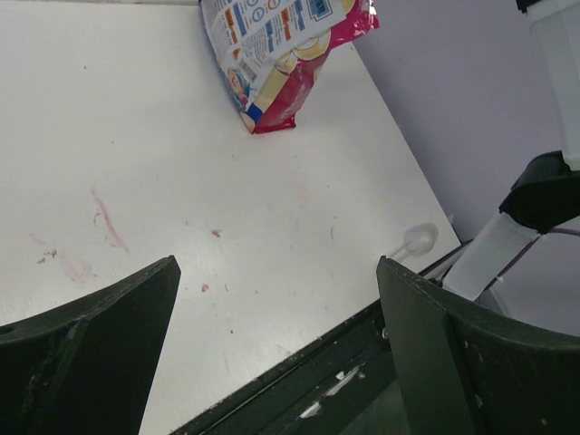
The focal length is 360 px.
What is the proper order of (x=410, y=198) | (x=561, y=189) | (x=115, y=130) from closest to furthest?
1. (x=561, y=189)
2. (x=115, y=130)
3. (x=410, y=198)

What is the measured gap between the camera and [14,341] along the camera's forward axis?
0.066 meters

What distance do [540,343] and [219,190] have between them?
0.586 m

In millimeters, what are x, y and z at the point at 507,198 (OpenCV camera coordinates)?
(264, -28, 431)

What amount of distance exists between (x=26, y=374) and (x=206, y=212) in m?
0.540

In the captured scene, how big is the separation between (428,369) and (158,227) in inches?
20.30

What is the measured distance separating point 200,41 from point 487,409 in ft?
2.579

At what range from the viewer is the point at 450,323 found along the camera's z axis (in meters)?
0.084

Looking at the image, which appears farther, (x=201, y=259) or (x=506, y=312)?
(x=506, y=312)

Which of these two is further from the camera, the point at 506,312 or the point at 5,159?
the point at 506,312

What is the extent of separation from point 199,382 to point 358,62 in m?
0.825

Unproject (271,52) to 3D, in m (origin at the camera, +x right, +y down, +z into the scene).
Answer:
(-0.032, -0.260, 0.541)

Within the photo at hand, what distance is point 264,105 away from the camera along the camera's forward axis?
0.620m

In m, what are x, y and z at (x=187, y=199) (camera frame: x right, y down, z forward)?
(-0.174, -0.036, 0.585)

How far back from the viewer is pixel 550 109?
0.679 m

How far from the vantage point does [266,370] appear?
21.75 inches

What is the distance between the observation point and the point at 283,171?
694 millimetres

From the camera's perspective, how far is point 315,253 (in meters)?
0.666

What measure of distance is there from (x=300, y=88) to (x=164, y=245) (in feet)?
1.104

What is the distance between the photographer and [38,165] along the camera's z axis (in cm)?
50.1

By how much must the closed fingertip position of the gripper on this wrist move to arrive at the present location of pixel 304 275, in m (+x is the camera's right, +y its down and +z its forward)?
(0.029, 0.078, 0.489)

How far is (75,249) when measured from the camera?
19.19 inches

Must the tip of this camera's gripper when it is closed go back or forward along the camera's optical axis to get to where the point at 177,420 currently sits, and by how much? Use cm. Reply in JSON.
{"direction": "forward", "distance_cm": 32.6}

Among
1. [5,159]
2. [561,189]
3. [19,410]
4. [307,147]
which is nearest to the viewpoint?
[19,410]

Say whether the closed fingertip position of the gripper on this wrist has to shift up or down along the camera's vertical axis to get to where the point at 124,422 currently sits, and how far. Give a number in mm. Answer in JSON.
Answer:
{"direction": "down", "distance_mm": 39}

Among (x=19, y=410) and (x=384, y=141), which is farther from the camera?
(x=384, y=141)

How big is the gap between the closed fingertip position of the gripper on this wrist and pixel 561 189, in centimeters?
38.9
